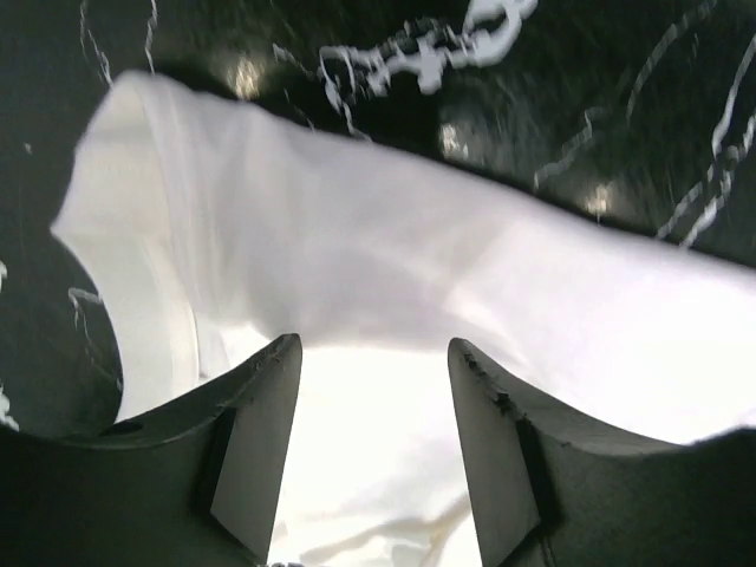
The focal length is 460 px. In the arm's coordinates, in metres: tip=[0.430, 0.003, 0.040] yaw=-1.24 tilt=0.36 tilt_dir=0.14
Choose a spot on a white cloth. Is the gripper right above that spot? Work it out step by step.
White cloth: pixel (390, 248)
Spot straight below the gripper: (370, 308)
Error right in the image ~ 0.006 m
Error up in the image ~ 0.024 m
Image right, in the arm's axes = (cos(yaw), sin(yaw)) = (cos(-1.24), sin(-1.24)) = (0.325, -0.946)
Image up, in the arm's axes = (-sin(yaw), cos(yaw)) = (0.946, 0.325)
Move = error right * image right + error up * image up = 0.006 * (0.325, -0.946) + 0.024 * (0.946, 0.325) = (0.025, 0.002) m
Target = tip + move = (0.430, 0.003) + (0.025, 0.002) = (0.455, 0.005) m
Length of the move = sqrt(0.025**2 + 0.002**2) = 0.025 m
Lined up (within 0.02 m)? 0.025 >= 0.02, so no
